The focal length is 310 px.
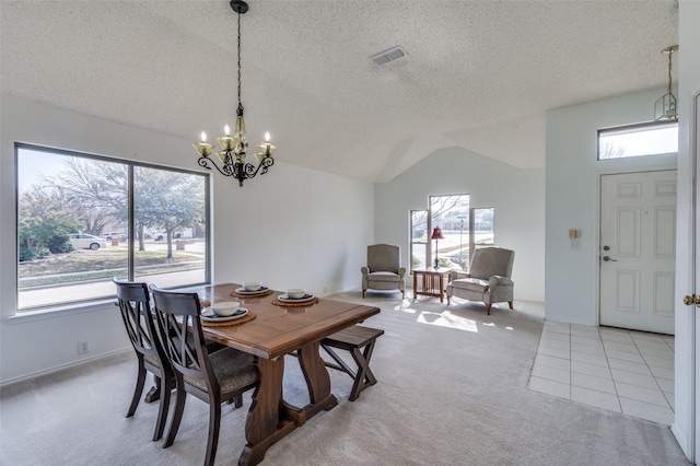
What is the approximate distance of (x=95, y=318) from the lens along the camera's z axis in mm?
3188

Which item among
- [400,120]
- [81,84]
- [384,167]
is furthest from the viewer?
[384,167]

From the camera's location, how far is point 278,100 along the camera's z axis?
389 cm

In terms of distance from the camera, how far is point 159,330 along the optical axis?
1879 millimetres

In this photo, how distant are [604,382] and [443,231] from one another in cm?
420

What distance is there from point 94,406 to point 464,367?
3073mm

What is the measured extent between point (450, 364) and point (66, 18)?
429cm

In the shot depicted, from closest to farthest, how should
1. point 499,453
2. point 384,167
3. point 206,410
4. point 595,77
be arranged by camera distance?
point 499,453, point 206,410, point 595,77, point 384,167

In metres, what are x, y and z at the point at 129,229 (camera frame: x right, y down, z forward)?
(-2.46, -0.04, 3.49)

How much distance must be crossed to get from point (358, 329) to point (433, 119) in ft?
10.9

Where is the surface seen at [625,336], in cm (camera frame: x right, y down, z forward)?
(323, 121, 368)

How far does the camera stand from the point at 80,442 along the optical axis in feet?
6.48

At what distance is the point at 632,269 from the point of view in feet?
12.7

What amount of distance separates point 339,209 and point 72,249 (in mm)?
4298

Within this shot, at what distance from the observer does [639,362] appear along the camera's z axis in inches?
118

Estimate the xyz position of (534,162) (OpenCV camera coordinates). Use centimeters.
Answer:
(321, -123, 546)

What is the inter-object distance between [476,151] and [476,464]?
5.17 meters

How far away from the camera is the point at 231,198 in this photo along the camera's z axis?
4.43m

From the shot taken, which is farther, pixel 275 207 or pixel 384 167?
pixel 384 167

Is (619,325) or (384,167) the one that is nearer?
(619,325)

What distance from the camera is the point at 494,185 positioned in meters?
5.99

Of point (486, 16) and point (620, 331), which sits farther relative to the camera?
point (620, 331)

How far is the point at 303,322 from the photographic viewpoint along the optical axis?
6.52 feet
